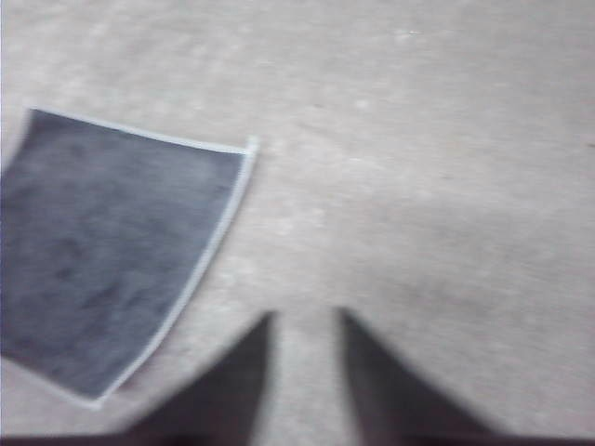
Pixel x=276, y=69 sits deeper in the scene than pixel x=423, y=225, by 99 millimetres.
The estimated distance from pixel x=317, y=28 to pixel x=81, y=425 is 410 millimetres.
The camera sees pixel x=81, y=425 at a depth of 294 millimetres.
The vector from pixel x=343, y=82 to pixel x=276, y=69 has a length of 71 millimetres.
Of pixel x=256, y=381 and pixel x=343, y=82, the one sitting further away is pixel x=343, y=82.
